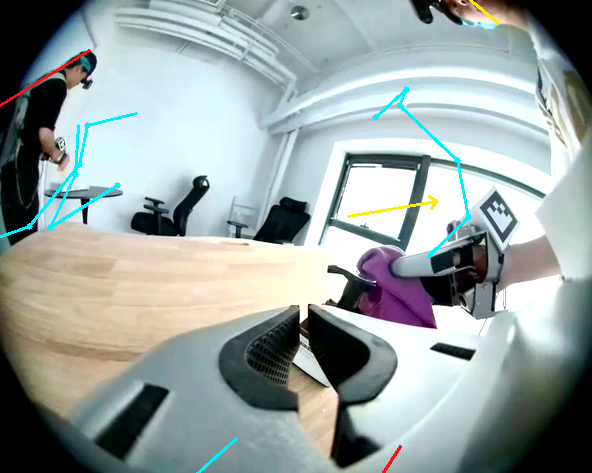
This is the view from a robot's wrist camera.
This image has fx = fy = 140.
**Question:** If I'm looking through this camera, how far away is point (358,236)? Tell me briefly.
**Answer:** The image puts point (358,236) at a depth of 4.9 ft.

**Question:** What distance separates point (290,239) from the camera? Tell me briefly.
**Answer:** The image puts point (290,239) at a depth of 4.8 ft.

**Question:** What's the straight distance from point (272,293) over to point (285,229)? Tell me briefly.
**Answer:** The distance from point (272,293) to point (285,229) is 4.1 ft.

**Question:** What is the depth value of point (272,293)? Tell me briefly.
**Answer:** Point (272,293) appears at a camera distance of 0.9 ft.

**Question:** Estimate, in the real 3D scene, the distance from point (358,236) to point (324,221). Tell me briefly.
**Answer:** distance from point (358,236) to point (324,221) is roughly 1.5 ft

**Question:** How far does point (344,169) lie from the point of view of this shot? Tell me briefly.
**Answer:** In camera coordinates, point (344,169) has a depth of 5.2 ft.

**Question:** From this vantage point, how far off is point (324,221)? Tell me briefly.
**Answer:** Point (324,221) lies at roughly 5.6 ft from the camera.

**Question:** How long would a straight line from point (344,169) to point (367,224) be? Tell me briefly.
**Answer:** distance from point (344,169) to point (367,224) is roughly 2.4 ft

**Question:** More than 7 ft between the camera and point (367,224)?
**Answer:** nope

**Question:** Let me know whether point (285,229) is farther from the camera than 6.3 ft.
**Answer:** nope

